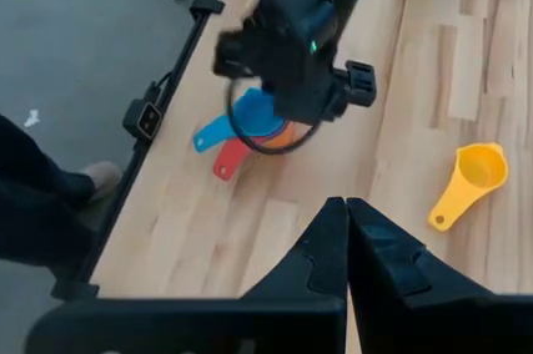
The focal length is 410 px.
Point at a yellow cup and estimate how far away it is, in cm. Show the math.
Location: (481, 165)
Opposite edges: (436, 202), (502, 148)
Size in pixels = √((502 − 436)² + (202 − 148)²) = 85 px
Real size ≈ 11.7 cm
Distance = focal length × real size ÷ size in pixels = 410 × 11.7 ÷ 85 = 56.4 cm
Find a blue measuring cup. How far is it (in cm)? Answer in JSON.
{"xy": [254, 107], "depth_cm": 56.0}
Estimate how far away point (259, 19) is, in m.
0.305
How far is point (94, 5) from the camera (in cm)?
193.3
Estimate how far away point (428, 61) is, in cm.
65.1
